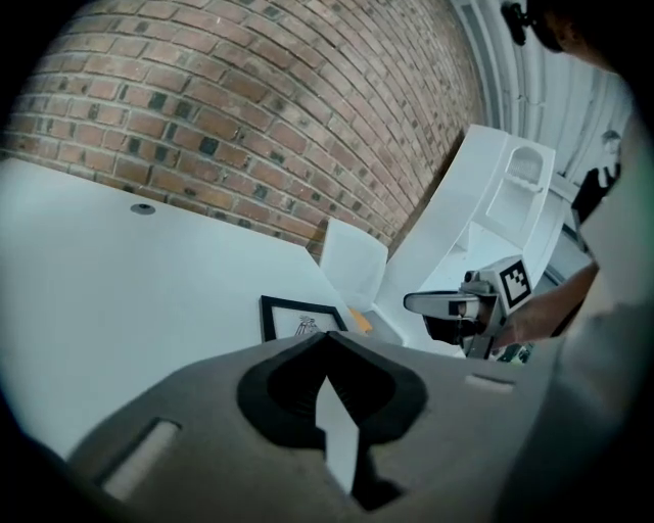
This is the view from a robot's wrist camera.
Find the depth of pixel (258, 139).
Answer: 12.7in
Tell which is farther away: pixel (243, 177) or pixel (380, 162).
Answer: pixel (380, 162)
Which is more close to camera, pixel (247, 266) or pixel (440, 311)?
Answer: pixel (440, 311)
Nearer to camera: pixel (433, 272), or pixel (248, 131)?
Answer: pixel (248, 131)
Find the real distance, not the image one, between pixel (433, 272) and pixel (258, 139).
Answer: 35.0in
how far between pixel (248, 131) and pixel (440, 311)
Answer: 21.3in
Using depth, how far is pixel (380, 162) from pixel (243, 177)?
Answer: 19.9in
